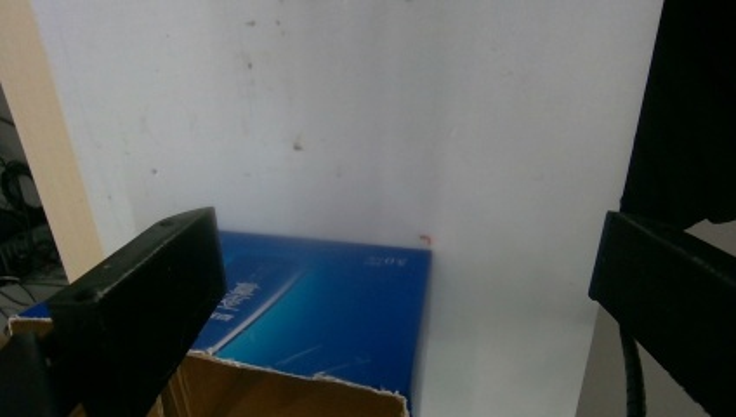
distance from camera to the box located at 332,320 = 23 cm
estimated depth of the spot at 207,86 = 32 cm
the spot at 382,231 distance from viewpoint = 33 cm
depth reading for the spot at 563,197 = 29 cm
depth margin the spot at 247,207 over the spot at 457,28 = 9 cm
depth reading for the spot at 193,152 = 35 cm
